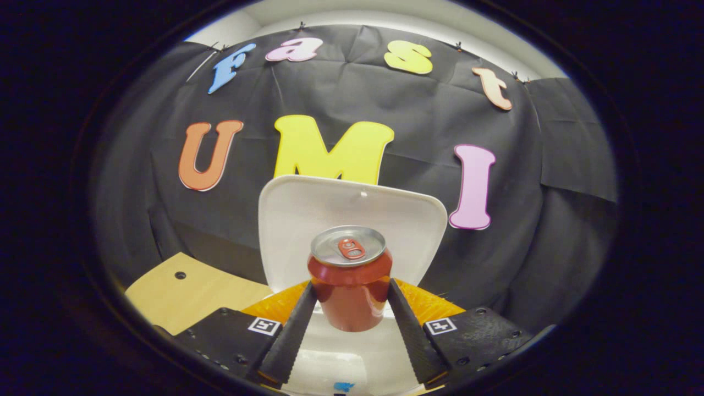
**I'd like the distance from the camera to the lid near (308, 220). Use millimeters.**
162 mm

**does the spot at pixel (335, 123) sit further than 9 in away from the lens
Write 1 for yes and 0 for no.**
1

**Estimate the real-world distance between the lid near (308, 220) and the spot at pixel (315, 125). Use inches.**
15.5 in

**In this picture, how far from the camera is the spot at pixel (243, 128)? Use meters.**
0.443 m

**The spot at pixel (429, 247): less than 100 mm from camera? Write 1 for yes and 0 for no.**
0

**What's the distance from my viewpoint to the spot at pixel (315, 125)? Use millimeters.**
442 mm

